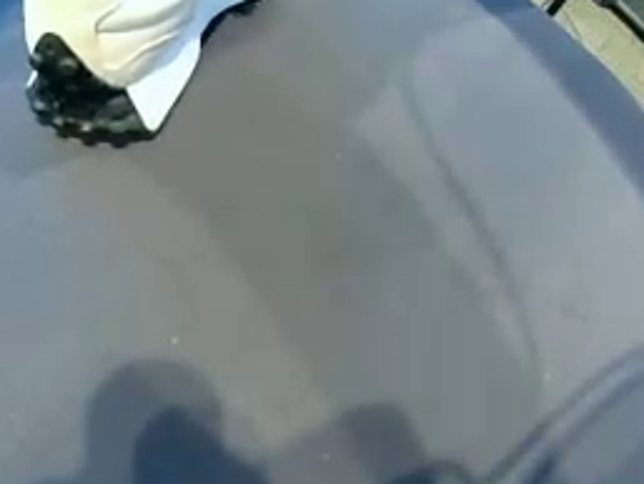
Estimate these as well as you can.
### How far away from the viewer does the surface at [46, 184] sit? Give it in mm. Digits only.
282

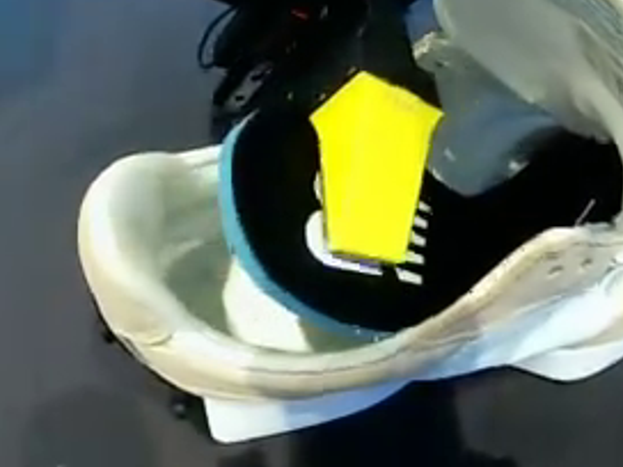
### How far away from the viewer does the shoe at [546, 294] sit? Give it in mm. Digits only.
109

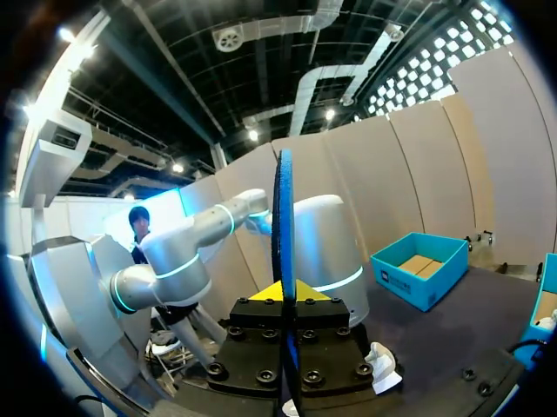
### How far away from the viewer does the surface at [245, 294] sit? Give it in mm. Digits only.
2077

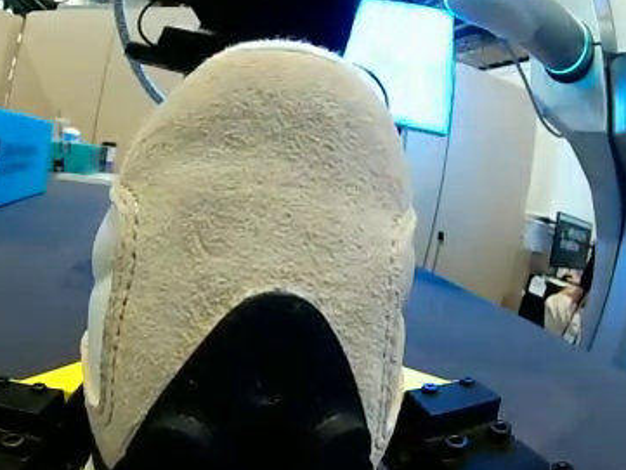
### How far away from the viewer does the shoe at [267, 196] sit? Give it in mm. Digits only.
75

